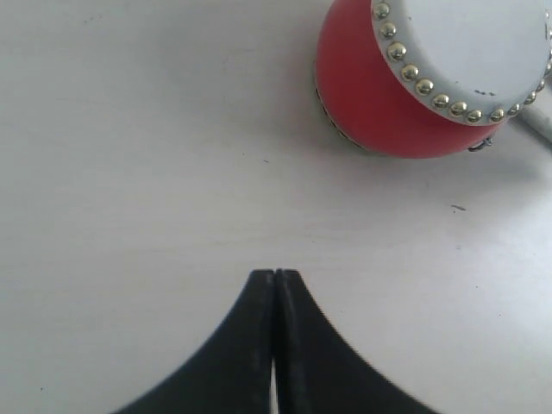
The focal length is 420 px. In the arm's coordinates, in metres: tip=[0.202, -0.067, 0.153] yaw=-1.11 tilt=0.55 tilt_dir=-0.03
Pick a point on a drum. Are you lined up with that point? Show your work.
Drum: at (420, 78)
Spot straight below the gripper: (204, 265)
Error right in the image ≈ 0.100 m
Error up in the image ≈ 0.103 m
Image right, in the arm's axes = (cos(yaw), sin(yaw)) = (cos(-1.11), sin(-1.11)) = (0.445, -0.896)
Image up, in the arm's axes = (-sin(yaw), cos(yaw)) = (0.896, 0.445)
Move = error right · image right + error up · image up = 0.100 · (0.445, -0.896) + 0.103 · (0.896, 0.445) = (0.137, -0.044) m
Goal = tip + move = (0.202, -0.067) + (0.137, -0.044) = (0.339, -0.111) m
Length of the move = √(0.137² + (-0.044)²) = 0.144 m
Lined up (within 0.02 m)? 0.144 ≥ 0.02, so no
